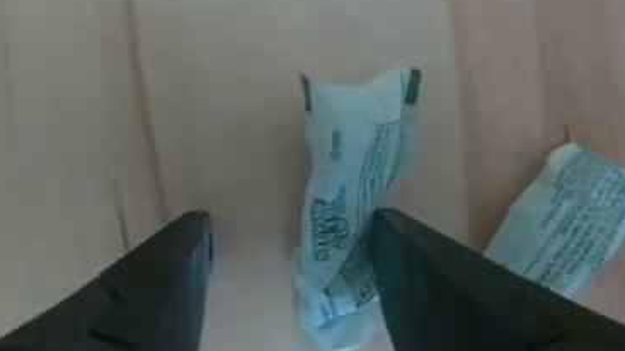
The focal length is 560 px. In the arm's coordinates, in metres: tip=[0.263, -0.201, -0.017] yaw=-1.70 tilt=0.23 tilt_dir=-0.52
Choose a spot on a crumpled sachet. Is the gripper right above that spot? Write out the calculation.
Crumpled sachet: pixel (348, 225)
Going straight down, the gripper lands at: (292, 228)
Gap right in the picture ≈ 0.010 m
Gap up in the picture ≈ 0.003 m
Picture right, in the arm's axes = (cos(yaw), sin(yaw)) = (cos(-1.70), sin(-1.70)) = (-0.129, -0.992)
Picture up, in the arm's axes = (-sin(yaw), cos(yaw)) = (0.992, -0.129)
Move = gap right * picture right + gap up * picture up = 0.010 * (-0.129, -0.992) + 0.003 * (0.992, -0.129) = (0.002, -0.010) m
Goal = tip + move = (0.263, -0.201) + (0.002, -0.010) = (0.265, -0.211) m
Length of the move = sqrt(0.002^2 + (-0.010)^2) = 0.010 m
Lined up (within 0.02 m)? 0.010 < 0.02, so yes
